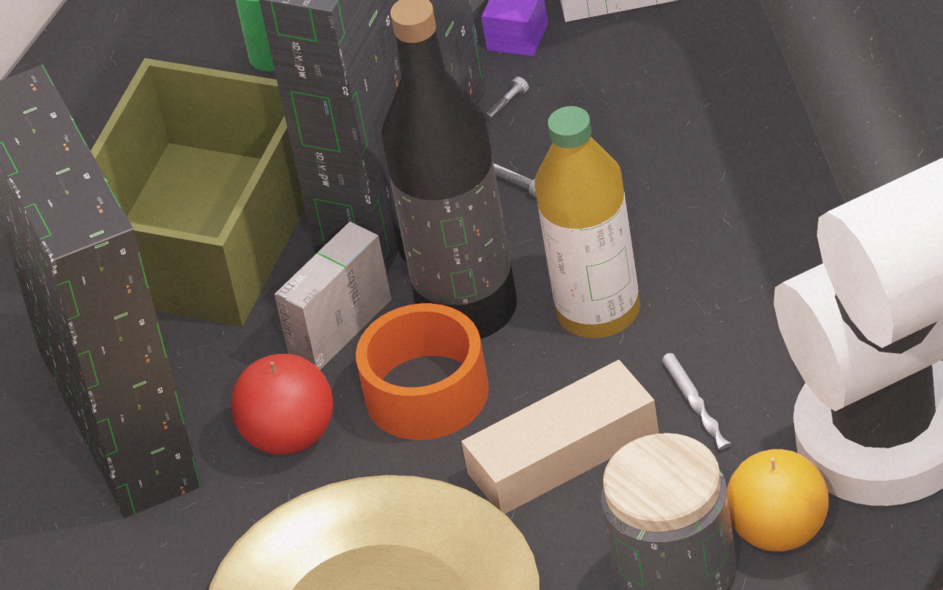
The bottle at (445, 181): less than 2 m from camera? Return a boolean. false
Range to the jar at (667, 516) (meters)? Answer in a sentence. Looking through the camera, the jar at (667, 516) is about 2.93 m away.
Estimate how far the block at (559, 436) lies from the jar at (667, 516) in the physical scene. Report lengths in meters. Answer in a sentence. Measured in 3D, the distance from the jar at (667, 516) to the block at (559, 436) is 0.18 m.
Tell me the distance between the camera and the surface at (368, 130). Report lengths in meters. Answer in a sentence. The range from the camera to the surface at (368, 130) is 3.18 m.
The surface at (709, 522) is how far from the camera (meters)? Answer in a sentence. In this image, the depth of the surface at (709, 522) is roughly 2.94 m.
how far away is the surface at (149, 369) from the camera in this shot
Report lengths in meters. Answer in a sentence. The surface at (149, 369) sits 3.04 m from the camera.
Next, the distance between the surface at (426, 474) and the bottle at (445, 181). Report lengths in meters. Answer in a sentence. The direct distance between the surface at (426, 474) and the bottle at (445, 181) works out to 0.21 m.
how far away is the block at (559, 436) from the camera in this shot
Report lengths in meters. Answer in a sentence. The block at (559, 436) has a depth from the camera of 3.08 m.
